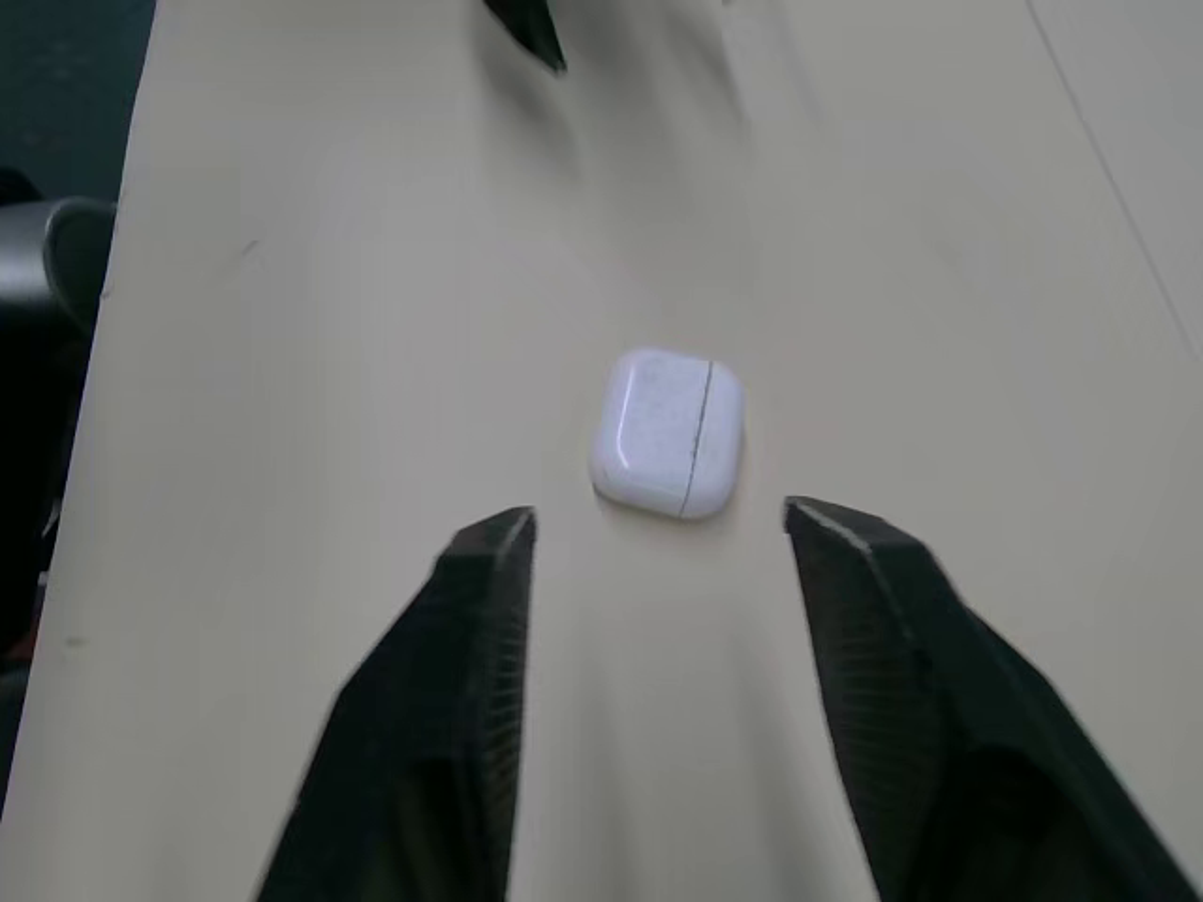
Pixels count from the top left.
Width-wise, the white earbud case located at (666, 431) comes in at 4.1 cm.
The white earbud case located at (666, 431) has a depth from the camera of 20.8 cm.
